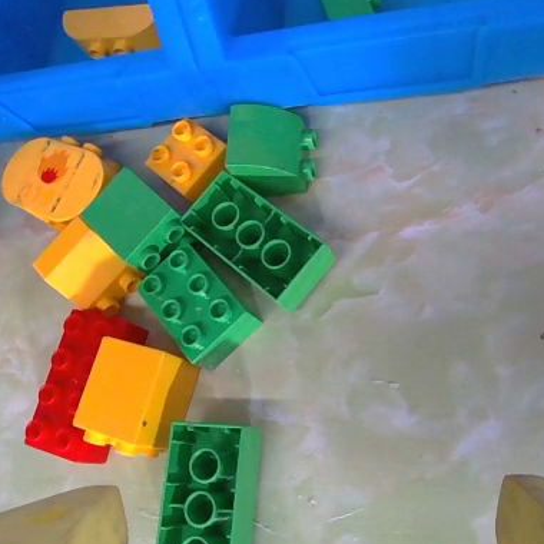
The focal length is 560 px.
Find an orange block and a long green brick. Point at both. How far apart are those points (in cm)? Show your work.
Orange block: pixel (139, 390), depth ≈ 22.1 cm
Long green brick: pixel (196, 307), depth ≈ 23.9 cm
Offset in the image plane ≈ 3.8 cm
Depth offset = 23.9 − 22.1 = 1.8 cm
Distance = √(offset in the image plane² + depth offset²) = √(3.8² + 1.8²) = 4.2 cm
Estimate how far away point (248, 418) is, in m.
0.237
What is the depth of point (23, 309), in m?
0.292
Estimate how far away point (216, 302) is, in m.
0.234
